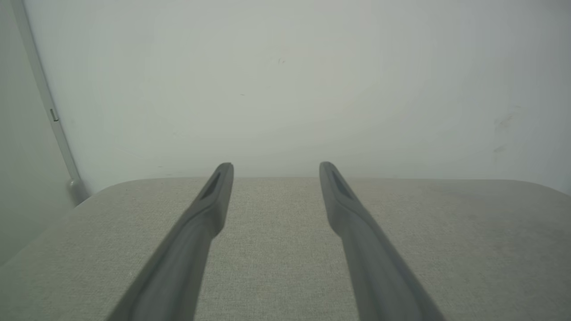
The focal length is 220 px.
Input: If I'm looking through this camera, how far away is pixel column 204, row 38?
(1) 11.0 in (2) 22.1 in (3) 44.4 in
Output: (2) 22.1 in
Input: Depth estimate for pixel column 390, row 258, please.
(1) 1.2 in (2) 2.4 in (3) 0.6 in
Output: (2) 2.4 in
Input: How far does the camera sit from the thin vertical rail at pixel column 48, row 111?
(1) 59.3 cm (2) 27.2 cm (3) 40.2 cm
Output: (1) 59.3 cm
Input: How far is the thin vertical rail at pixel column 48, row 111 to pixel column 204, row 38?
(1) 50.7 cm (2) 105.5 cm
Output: (1) 50.7 cm
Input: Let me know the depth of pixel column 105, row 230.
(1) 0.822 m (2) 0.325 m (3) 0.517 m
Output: (2) 0.325 m
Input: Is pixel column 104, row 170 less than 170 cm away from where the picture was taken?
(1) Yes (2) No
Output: (1) Yes
